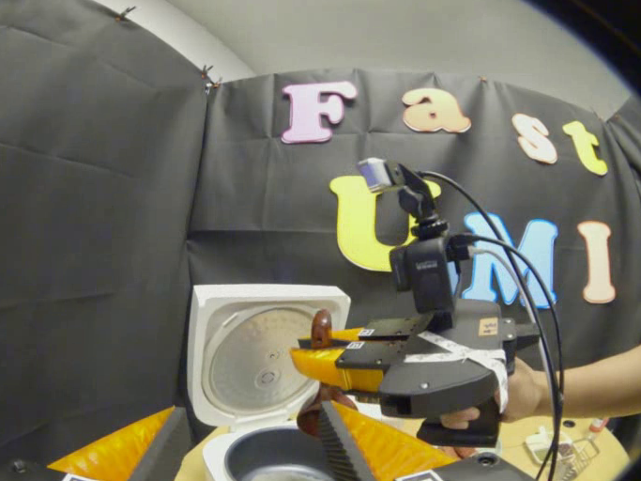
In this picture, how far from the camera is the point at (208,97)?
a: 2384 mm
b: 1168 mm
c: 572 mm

b

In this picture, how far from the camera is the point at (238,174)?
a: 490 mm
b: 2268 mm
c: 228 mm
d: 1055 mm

d

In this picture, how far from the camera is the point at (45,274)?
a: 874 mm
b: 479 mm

b

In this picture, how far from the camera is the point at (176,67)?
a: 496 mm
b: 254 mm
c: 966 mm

c

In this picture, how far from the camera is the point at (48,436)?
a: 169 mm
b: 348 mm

b

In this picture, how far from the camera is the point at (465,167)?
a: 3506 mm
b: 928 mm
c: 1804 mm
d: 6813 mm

b

